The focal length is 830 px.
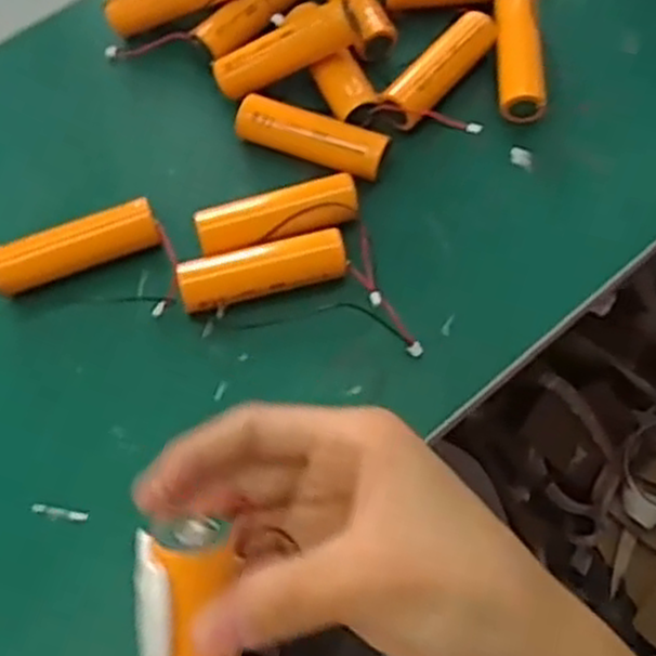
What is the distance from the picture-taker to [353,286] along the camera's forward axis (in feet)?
1.202

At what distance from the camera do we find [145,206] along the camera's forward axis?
36.8cm

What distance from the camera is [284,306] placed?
14.42 inches

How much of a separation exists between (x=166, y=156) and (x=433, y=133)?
5.21 inches

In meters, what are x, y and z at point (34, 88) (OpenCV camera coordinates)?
(-0.150, -0.122, 0.416)

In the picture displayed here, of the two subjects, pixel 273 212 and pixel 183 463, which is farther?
pixel 273 212

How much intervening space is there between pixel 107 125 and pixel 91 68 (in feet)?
0.116

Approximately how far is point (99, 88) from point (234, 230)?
0.402ft

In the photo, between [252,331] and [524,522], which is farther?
[524,522]

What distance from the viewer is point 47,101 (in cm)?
41.4

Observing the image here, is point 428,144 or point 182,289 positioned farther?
point 428,144

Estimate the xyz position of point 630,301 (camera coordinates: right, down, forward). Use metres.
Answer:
(0.316, -0.028, 0.865)

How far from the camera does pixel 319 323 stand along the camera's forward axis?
364 mm

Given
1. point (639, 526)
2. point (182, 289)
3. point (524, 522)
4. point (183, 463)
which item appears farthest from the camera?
point (639, 526)

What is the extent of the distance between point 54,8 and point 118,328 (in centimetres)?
19.5

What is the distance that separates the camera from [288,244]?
14.19 inches

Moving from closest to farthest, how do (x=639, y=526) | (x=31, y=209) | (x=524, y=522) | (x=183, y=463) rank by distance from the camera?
(x=183, y=463), (x=31, y=209), (x=524, y=522), (x=639, y=526)

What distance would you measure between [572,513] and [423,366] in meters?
0.529

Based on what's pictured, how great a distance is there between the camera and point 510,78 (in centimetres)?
39.6

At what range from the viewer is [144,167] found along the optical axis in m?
0.404

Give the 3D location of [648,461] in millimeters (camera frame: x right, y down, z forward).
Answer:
(314, 129, 824)

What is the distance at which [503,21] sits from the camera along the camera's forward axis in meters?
0.409

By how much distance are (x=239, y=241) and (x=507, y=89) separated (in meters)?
0.151
